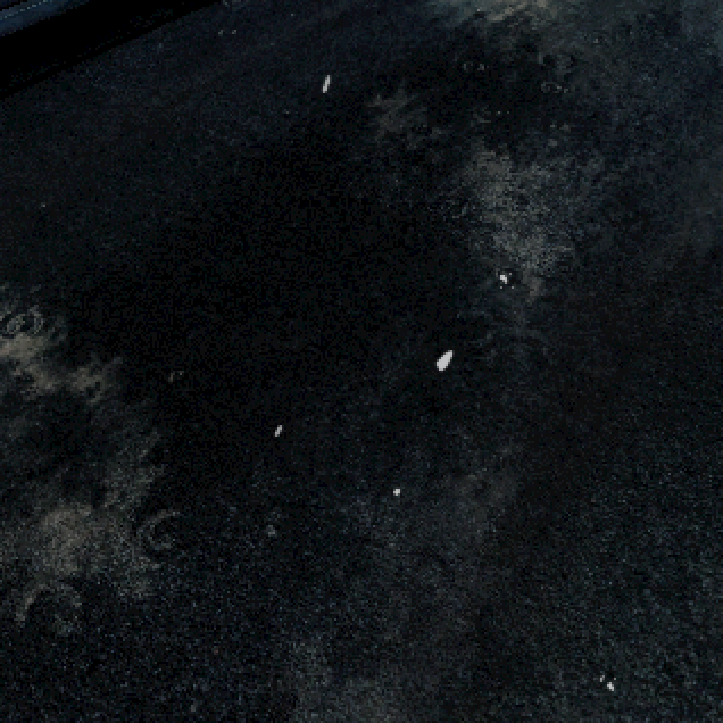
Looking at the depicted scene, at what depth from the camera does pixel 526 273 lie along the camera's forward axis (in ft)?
13.6

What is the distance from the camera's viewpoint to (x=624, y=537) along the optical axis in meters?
3.18

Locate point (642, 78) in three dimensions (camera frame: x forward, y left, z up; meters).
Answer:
(5.41, -2.17, 2.19)

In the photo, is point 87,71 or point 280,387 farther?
point 87,71

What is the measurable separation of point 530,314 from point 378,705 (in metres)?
2.06

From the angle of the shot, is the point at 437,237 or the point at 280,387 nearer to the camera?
the point at 280,387

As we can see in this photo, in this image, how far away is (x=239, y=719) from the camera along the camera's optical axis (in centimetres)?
280

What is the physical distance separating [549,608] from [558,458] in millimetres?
678

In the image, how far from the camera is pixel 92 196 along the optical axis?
4.71m

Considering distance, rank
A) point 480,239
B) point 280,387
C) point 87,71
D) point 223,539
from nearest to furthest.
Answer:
point 223,539
point 280,387
point 480,239
point 87,71

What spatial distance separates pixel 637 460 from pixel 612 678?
3.12 feet

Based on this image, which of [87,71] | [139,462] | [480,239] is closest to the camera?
[139,462]

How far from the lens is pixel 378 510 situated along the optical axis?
328 centimetres

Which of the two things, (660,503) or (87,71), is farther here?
(87,71)

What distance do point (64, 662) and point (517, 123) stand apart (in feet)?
13.8

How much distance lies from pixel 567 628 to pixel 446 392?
46.0 inches

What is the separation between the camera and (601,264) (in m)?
4.17

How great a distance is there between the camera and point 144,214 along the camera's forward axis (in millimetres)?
4571

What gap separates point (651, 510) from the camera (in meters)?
3.25

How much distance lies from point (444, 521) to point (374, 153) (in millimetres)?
2709

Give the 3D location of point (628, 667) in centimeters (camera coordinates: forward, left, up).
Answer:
(287, -98, -110)

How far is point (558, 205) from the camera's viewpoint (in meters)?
4.50

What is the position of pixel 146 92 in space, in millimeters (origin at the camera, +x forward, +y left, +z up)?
(5512, 1707, 2145)
